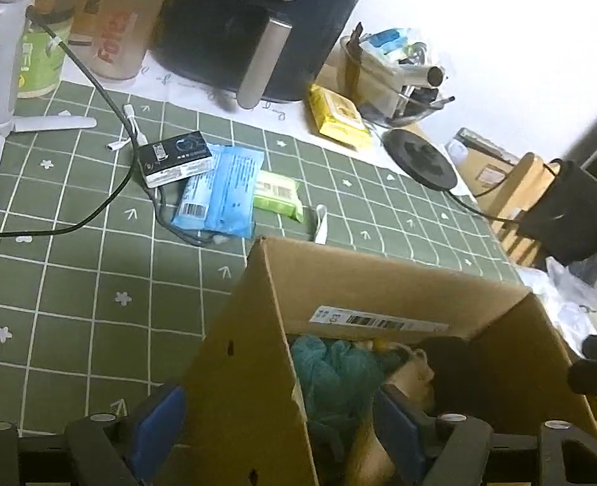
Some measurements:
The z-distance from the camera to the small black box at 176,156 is 0.469 m.
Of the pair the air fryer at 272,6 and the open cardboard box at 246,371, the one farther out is the air fryer.
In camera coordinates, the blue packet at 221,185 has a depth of 0.492 m.
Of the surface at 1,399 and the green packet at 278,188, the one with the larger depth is the green packet at 278,188.
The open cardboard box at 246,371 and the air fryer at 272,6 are 0.506 m apart.
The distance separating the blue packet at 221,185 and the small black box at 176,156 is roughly 0.057 m.
